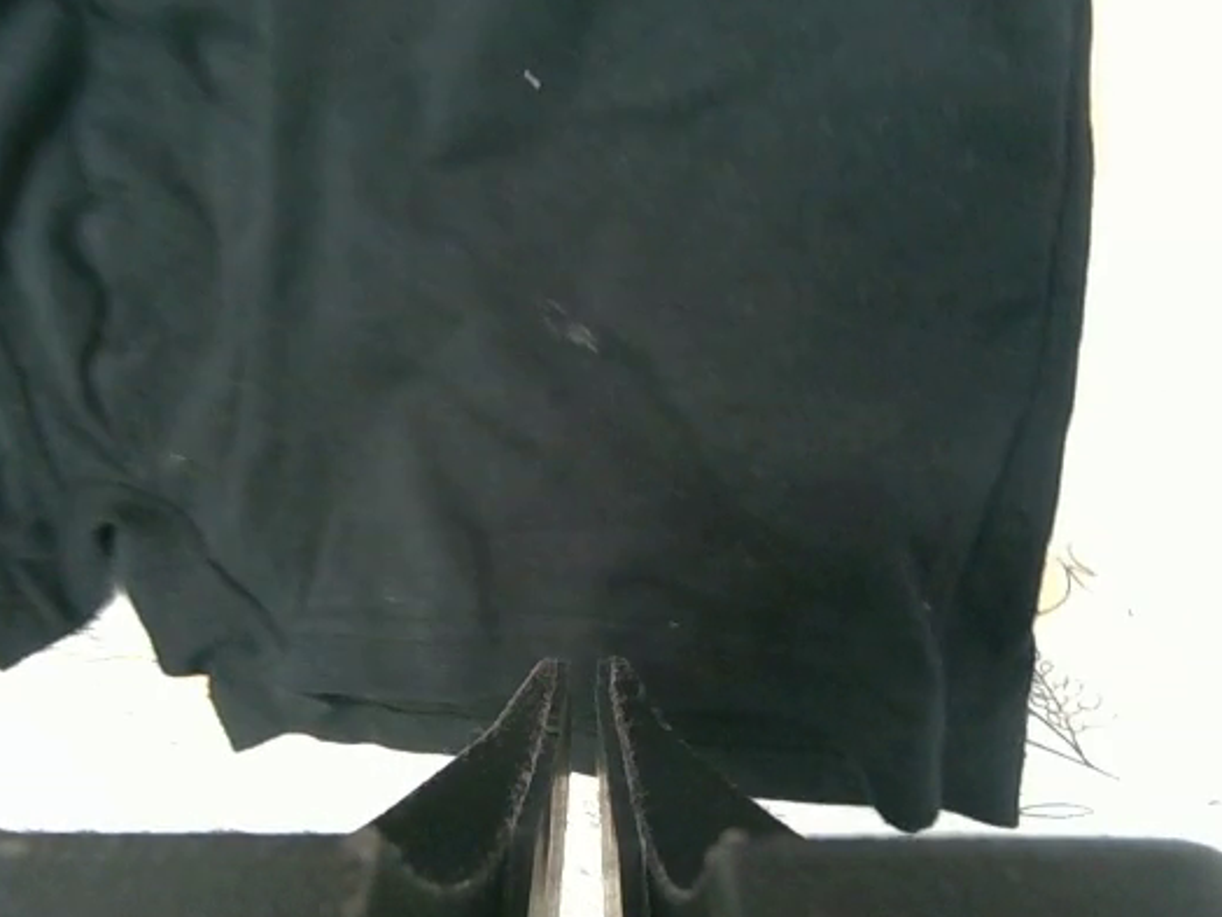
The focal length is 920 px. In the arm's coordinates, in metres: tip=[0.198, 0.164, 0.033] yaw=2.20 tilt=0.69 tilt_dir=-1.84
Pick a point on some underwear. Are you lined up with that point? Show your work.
Underwear: pixel (544, 297)
Going straight down, the gripper lands at: (622, 645)
Gap right in the image ≈ -0.015 m
Gap up in the image ≈ 0.058 m
Image right, in the arm's axes = (cos(yaw), sin(yaw)) = (cos(2.20), sin(2.20)) = (-0.589, 0.808)
Image up, in the arm's axes = (-sin(yaw), cos(yaw)) = (-0.808, -0.589)
Move = gap right × image right + gap up × image up = -0.015 × (-0.589, 0.808) + 0.058 × (-0.808, -0.589) = (-0.038, -0.046) m
Target = tip + move = (0.198, 0.164) + (-0.038, -0.046) = (0.160, 0.118) m
Distance to move = √((-0.038)² + (-0.046)²) = 0.060 m
Lined up (within 0.02 m)? 0.060 ≥ 0.02, so no
